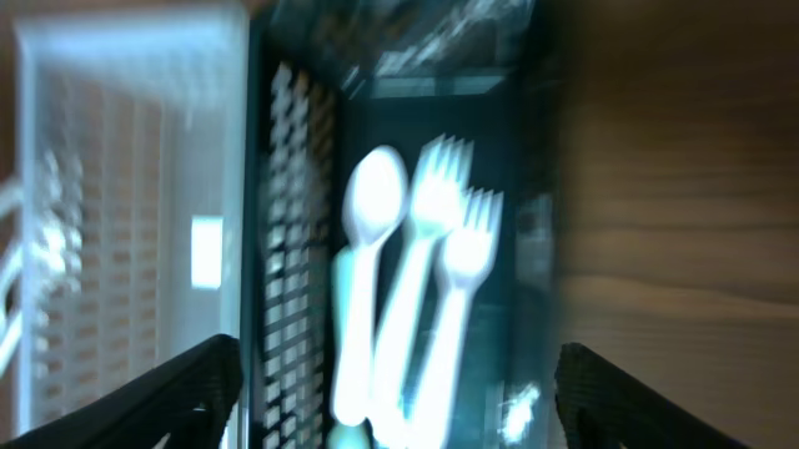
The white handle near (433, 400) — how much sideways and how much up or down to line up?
The alignment correction needed for the white handle near (433, 400) in the gripper's frame is 2.1 cm to the right and 11.5 cm down.
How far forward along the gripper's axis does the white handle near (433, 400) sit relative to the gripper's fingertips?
The fingertips would draw level with the white handle near (433, 400) after a forward move of 9.4 cm.
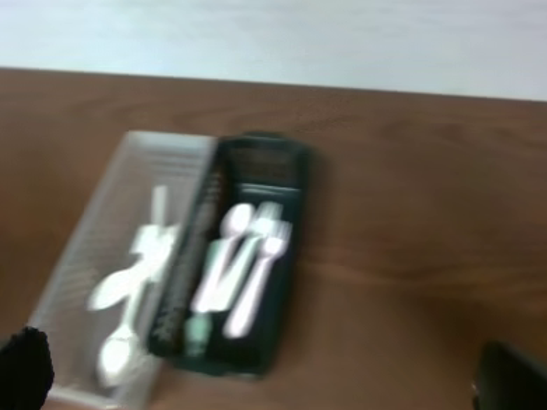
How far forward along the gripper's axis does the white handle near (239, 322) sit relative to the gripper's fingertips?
The fingertips would draw level with the white handle near (239, 322) after a forward move of 34.7 cm.
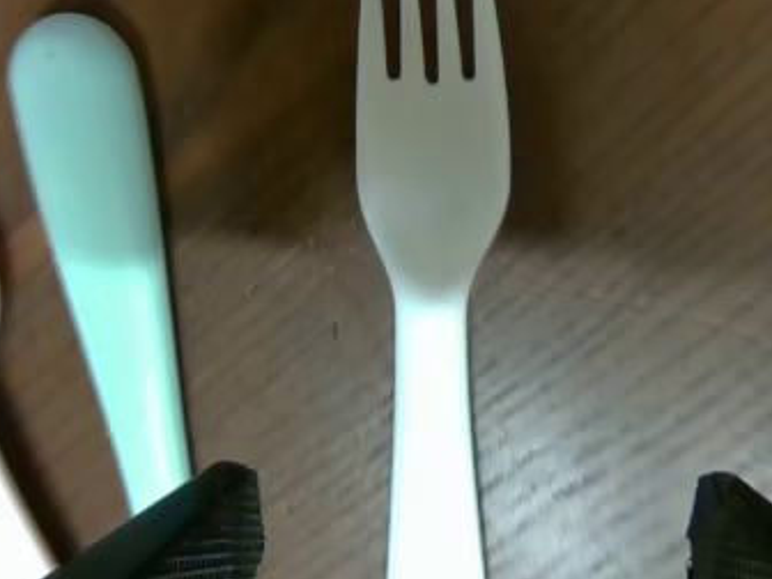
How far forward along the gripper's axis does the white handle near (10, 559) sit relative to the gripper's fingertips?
The fingertips would draw level with the white handle near (10, 559) after a forward move of 3.9 cm.
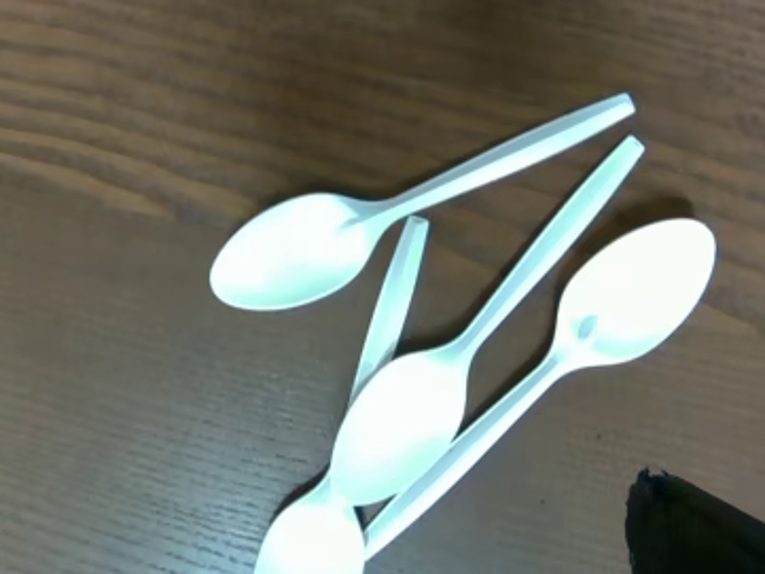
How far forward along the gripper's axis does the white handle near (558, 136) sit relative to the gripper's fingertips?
The fingertips would draw level with the white handle near (558, 136) after a forward move of 17.9 cm.
